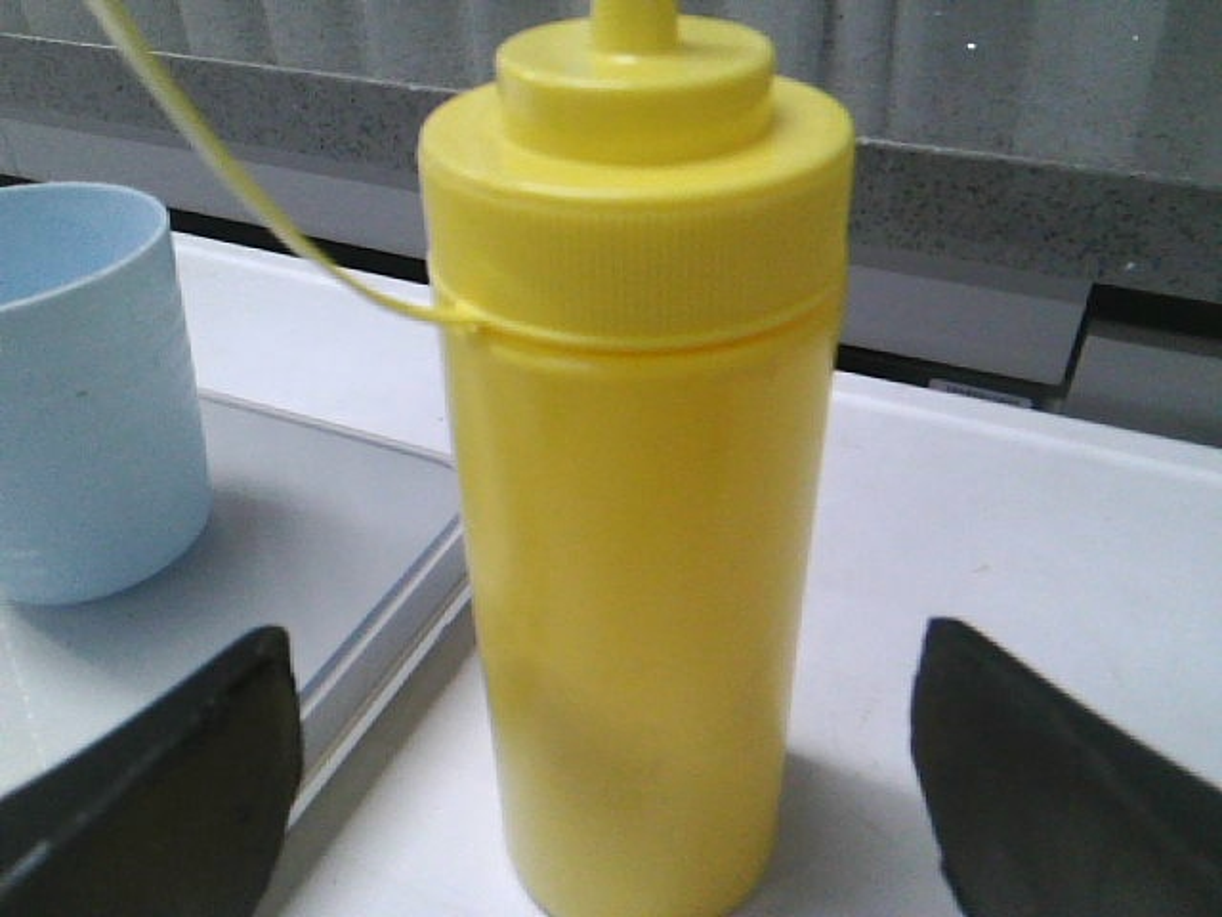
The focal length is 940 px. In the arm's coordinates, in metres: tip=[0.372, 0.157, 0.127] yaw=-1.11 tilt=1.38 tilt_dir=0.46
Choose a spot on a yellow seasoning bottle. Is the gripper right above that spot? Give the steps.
Yellow seasoning bottle: at (638, 199)
Going straight down, the gripper lands: below the picture
Error right in the picture ~ 0.003 m
Error up in the picture ~ 0.024 m
Picture right, in the arm's axes = (cos(yaw), sin(yaw)) = (cos(-1.11), sin(-1.11)) = (0.445, -0.896)
Picture up, in the arm's axes = (-sin(yaw), cos(yaw)) = (0.896, 0.445)
Move = error right * picture right + error up * picture up = 0.003 * (0.445, -0.896) + 0.024 * (0.896, 0.445) = (0.023, 0.008) m
Goal = tip + move = (0.372, 0.157) + (0.023, 0.008) = (0.395, 0.165) m
Distance to move = sqrt(0.023**2 + 0.008**2) = 0.024 m
Lined up (within 0.02 m)? 0.024 >= 0.02, so no
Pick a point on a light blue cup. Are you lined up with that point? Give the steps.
Light blue cup: at (104, 467)
Going straight down, the gripper lands: below the picture
Error right in the picture ~ -0.115 m
Error up in the picture ~ 0.095 m
Picture right, in the arm's axes = (cos(yaw), sin(yaw)) = (cos(-1.11), sin(-1.11)) = (0.445, -0.896)
Picture up, in the arm's axes = (-sin(yaw), cos(yaw)) = (0.896, 0.445)
Move = error right * picture right + error up * picture up = -0.115 * (0.445, -0.896) + 0.095 * (0.896, 0.445) = (0.034, 0.145) m
Goal = tip + move = (0.372, 0.157) + (0.034, 0.145) = (0.406, 0.302) m
Distance to move = sqrt(0.034**2 + 0.145**2) = 0.149 m
Lined up (within 0.02 m)? 0.149 >= 0.02, so no
